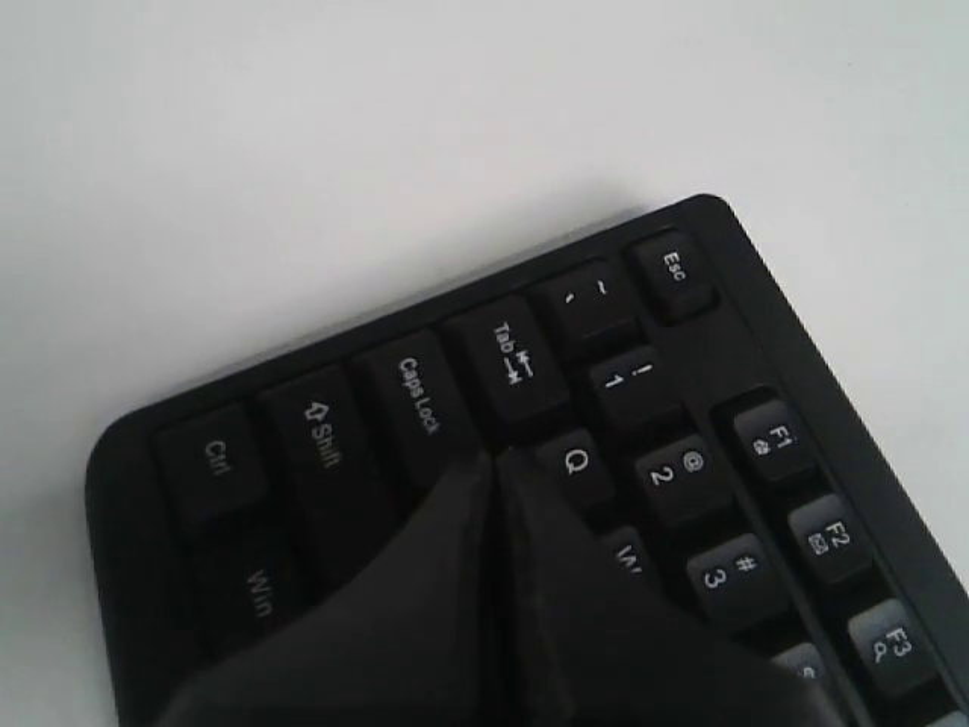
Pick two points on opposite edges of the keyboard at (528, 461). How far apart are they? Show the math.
Actual size ≈ 14.7 cm
Edges: (91, 461), (883, 461)
Size in the image = 883 - 91 = 792 px
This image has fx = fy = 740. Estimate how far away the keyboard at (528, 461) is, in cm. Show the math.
Depth = focal length * actual size / size in the image = 740 * 14.7 / 792 = 13.7 cm
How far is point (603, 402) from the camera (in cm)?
14.0
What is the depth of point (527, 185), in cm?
17.9
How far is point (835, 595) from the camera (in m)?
0.13
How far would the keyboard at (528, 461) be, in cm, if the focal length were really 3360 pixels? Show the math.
Depth = focal length * actual size / size in the image = 3360 * 14.7 / 792 = 62.4 cm
